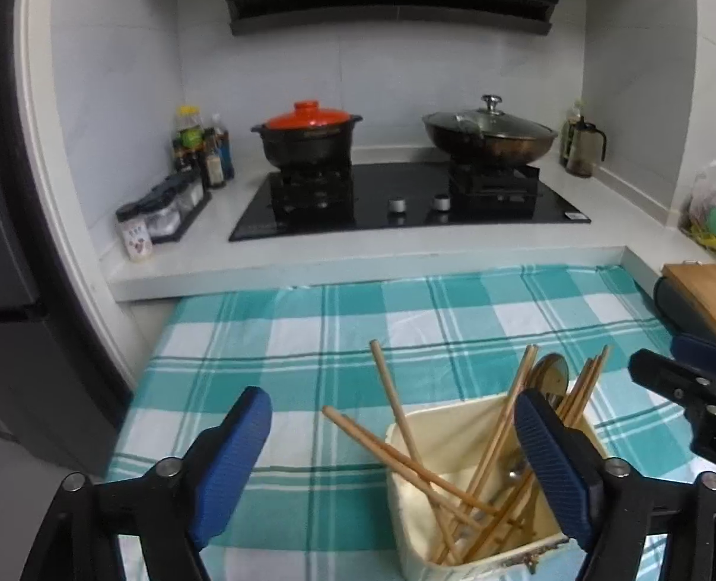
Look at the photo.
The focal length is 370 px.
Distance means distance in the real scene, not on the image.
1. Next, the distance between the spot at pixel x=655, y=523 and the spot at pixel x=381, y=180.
about 34.7in
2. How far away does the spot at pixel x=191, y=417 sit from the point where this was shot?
about 16.1in
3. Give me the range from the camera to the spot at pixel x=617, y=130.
about 30.4in
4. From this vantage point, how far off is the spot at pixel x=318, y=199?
about 29.9in
